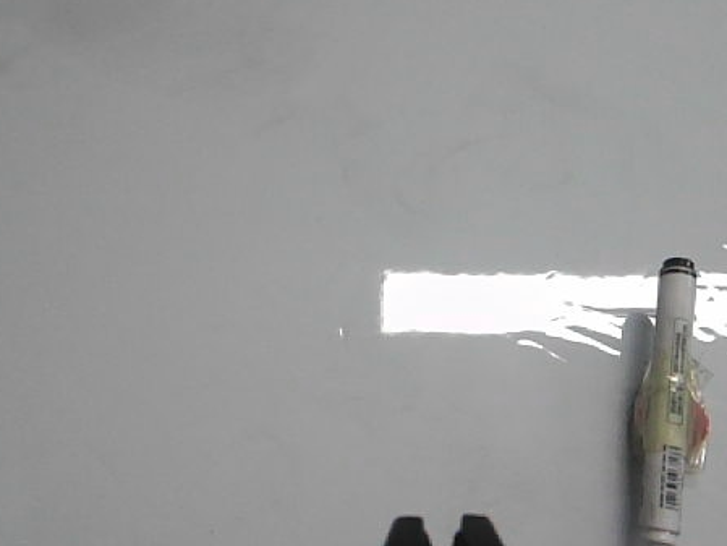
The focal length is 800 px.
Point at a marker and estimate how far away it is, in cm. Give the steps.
Pixel: (666, 404)
Endpoints: (642, 431), (689, 433)
Span in the image = sqrt((689 - 642)^2 + (433 - 431)^2) = 47 px
Physical span: about 1.7 cm
Depth = focal length * physical span / span in the image = 800 * 1.7 / 47 = 28.9 cm
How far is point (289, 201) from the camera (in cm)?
35.0
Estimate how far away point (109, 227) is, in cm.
33.2
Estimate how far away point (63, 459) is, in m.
0.292
